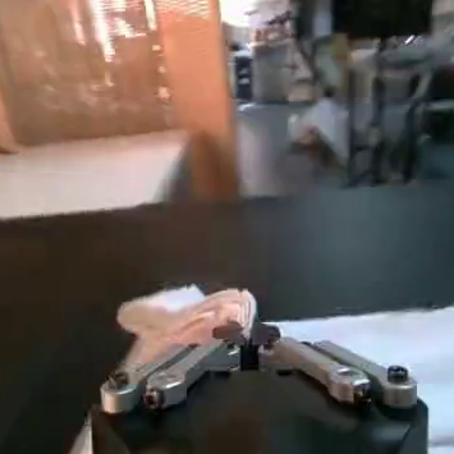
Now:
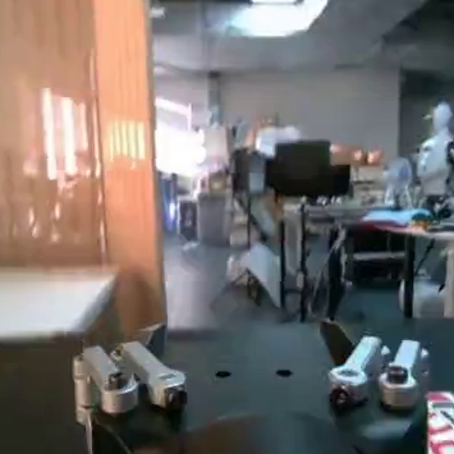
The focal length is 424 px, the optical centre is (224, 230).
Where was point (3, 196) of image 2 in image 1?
[56, 65]
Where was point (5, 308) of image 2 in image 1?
[84, 183]
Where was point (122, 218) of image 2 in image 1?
[185, 78]
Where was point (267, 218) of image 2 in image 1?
[333, 68]
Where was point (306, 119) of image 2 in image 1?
out of view
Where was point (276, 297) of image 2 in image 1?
[345, 157]
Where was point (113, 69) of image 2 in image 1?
out of view
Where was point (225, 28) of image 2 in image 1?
out of view
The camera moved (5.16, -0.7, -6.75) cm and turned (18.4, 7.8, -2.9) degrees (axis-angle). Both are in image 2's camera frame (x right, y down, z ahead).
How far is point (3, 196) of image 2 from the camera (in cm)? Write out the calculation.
Match in image 1: (56, 65)
Lens distortion: small
Without the rotation = (56, 65) rotated by (-18.4, -7.8, 2.9) degrees = (5, 194)
Parallax in x = 5 - 3 = 2 px, too small to triangulate
Depth by eye ≈ 137.6 cm
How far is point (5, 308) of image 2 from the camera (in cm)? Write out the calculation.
Match in image 1: (84, 183)
Lens distortion: small
Without the rotation = (84, 183) rotated by (-18.4, -7.8, 2.9) degrees = (13, 313)
Parallax in x = 13 - 5 = 8 px, too small to triangulate
Depth by eye ≈ 84.3 cm
